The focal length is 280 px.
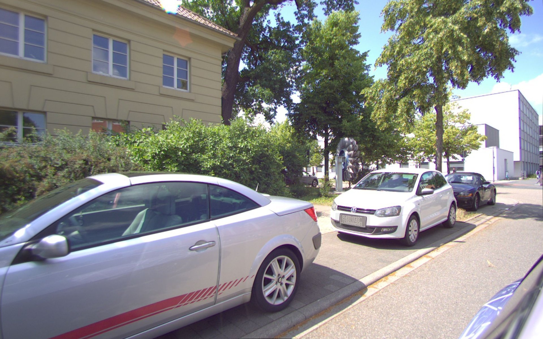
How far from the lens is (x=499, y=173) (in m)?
38.6

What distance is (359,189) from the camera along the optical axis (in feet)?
20.3

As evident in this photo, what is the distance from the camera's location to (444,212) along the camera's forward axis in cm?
642

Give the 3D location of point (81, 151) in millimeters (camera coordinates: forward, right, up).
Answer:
(5741, -3801, 291)

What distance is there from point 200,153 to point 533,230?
834 cm

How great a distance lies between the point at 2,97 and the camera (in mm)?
8691

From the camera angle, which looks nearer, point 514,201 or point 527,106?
point 514,201

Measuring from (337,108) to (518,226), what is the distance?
1528 cm

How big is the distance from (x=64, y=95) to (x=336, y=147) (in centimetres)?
1530

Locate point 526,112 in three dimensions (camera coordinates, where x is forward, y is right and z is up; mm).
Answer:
(55212, 50801, 10244)

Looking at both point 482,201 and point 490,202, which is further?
point 490,202

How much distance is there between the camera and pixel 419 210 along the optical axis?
5421 millimetres

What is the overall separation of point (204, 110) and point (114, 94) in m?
3.84

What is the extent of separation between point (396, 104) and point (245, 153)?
6189 millimetres

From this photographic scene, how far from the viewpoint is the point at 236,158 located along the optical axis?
7658 mm

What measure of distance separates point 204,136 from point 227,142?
0.82 m

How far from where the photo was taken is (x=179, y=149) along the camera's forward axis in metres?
7.32

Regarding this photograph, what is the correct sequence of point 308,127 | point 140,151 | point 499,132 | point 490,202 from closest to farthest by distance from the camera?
point 140,151 → point 490,202 → point 308,127 → point 499,132

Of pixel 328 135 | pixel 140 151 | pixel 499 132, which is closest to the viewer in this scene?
pixel 140 151

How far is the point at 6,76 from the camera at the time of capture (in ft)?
28.7

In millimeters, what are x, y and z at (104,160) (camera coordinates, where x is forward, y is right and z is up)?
(6094, -3540, 113)

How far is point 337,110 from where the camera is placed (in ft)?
71.3
